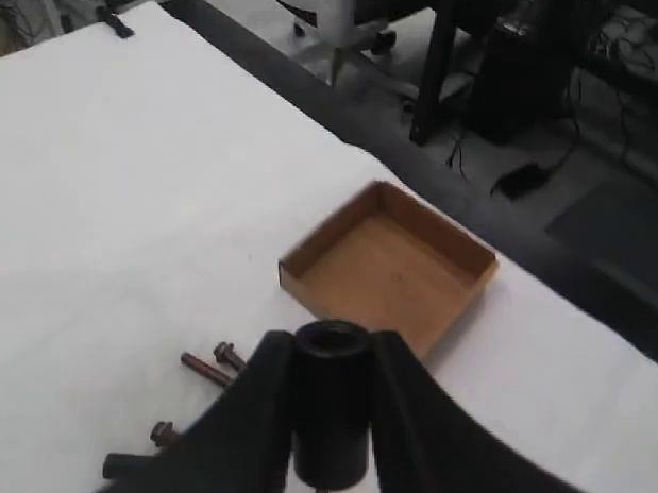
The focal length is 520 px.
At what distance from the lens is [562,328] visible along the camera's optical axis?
1.671ft

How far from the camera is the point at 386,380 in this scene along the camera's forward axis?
3.82 inches

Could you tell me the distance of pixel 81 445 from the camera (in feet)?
1.359

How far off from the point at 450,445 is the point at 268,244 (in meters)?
0.477

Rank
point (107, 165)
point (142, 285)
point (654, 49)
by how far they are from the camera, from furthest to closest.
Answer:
point (654, 49) > point (107, 165) > point (142, 285)

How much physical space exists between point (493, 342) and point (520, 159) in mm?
1322

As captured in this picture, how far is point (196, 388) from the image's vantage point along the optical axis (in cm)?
44.8

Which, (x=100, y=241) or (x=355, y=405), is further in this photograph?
(x=100, y=241)

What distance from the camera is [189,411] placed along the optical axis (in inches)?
17.15

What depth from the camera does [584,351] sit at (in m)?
0.496

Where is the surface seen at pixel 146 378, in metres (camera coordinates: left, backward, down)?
(0.154, -0.450, 0.111)

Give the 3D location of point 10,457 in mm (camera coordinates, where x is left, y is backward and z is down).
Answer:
(241, -406, 159)

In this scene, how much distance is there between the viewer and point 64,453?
410 mm

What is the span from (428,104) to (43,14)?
4.526 ft

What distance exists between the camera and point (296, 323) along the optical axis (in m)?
0.492

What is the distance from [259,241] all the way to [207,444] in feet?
1.561

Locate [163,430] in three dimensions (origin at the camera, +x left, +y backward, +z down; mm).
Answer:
(127, -411, 141)

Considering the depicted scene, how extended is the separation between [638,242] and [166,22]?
900mm

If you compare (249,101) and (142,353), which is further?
(249,101)

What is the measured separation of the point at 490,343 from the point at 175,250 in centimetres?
32.0

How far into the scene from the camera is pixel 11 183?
570mm

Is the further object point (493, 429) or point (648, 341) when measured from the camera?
point (648, 341)

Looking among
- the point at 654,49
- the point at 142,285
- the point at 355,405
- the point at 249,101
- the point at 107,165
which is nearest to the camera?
the point at 355,405
